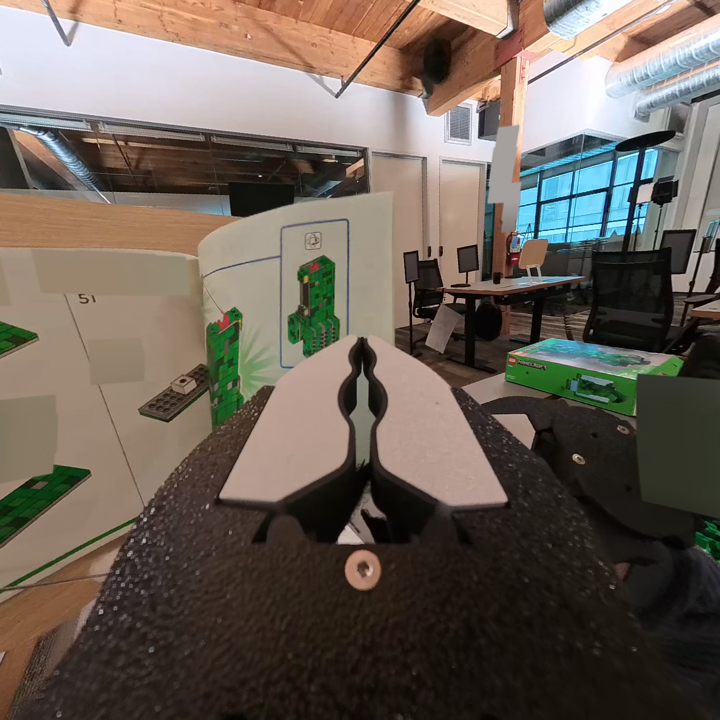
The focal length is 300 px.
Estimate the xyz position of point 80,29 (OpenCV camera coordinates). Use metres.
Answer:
(-2.281, -2.700, 2.468)

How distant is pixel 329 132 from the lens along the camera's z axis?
3.585 m

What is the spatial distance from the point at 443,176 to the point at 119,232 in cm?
526.8

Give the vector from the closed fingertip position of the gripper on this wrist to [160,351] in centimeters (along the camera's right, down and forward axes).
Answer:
(-14.1, 0.3, 6.8)

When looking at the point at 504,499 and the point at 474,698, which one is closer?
the point at 474,698

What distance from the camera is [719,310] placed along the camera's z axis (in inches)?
55.99

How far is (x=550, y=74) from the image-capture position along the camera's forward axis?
3867mm

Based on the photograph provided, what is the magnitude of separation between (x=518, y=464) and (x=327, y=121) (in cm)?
449.9

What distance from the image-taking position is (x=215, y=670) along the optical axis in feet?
0.130

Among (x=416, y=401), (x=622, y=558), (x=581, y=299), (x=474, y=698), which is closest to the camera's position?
(x=474, y=698)

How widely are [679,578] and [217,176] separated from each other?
423.2 cm

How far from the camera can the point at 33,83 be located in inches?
95.53

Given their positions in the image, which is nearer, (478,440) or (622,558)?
(478,440)

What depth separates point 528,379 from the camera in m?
0.740

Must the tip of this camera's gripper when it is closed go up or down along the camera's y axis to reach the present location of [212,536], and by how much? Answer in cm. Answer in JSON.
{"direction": "down", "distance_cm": 4.3}

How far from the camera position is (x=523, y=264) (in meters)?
2.616

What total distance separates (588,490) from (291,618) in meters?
0.161

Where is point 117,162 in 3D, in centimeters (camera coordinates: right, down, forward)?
(-245.5, -200.3, 306.4)

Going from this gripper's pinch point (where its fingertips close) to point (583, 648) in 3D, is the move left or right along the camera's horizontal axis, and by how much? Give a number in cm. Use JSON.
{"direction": "right", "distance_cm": 3.0}

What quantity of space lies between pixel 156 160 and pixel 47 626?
165.70 inches

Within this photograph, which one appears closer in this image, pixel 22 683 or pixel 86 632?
pixel 86 632

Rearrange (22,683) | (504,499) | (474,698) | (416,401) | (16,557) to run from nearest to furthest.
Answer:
(474,698) → (504,499) → (416,401) → (16,557) → (22,683)

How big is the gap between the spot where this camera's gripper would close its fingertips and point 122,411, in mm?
164

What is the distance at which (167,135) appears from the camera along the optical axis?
2.996 m

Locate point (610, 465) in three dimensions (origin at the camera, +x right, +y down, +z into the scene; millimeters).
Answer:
(131, 55, 158)

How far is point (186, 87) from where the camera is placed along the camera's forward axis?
2.868m

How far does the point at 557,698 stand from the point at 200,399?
0.775ft
